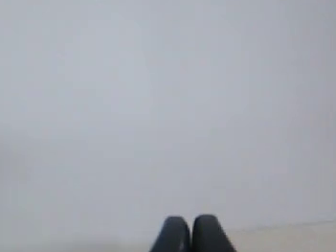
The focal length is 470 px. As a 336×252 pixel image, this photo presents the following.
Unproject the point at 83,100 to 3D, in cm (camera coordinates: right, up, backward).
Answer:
(-11.4, 3.5, -64.5)

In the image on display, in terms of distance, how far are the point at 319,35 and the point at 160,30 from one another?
0.212 metres

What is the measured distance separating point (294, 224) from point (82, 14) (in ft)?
1.400

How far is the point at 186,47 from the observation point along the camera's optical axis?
62.5 centimetres

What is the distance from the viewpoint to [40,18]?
61.1 cm

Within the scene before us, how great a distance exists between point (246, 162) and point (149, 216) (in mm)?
163

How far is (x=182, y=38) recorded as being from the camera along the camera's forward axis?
62.1cm

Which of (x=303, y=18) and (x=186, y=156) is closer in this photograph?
(x=303, y=18)

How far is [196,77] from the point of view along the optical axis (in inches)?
25.06

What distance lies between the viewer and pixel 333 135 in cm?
66.4

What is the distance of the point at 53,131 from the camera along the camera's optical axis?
658mm

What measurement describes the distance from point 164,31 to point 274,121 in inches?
7.79

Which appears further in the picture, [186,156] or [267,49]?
[186,156]

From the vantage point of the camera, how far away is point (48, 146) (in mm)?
664

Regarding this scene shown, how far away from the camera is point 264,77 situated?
63.8cm

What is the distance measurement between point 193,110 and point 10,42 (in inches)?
10.02

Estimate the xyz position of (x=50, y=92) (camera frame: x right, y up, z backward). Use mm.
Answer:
(-157, 45, -642)

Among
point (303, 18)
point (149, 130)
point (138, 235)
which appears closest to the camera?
point (303, 18)

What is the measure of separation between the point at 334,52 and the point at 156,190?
314mm

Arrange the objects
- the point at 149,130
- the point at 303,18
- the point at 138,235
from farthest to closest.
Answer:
the point at 138,235 > the point at 149,130 > the point at 303,18

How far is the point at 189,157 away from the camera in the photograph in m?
0.671

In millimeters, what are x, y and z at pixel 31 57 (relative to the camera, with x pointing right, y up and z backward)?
(-177, 90, -626)
